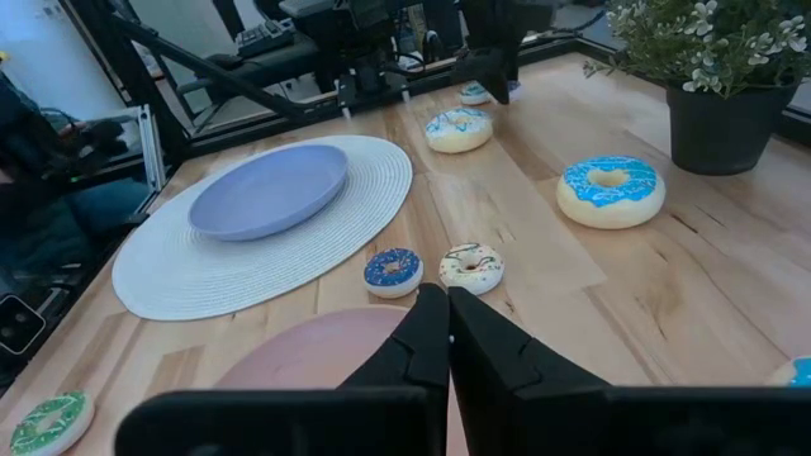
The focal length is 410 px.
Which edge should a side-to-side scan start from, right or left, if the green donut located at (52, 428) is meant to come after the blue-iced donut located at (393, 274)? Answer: Right.
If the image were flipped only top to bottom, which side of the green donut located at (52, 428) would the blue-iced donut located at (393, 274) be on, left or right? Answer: Right.
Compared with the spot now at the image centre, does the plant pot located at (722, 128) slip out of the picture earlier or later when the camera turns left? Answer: Earlier.
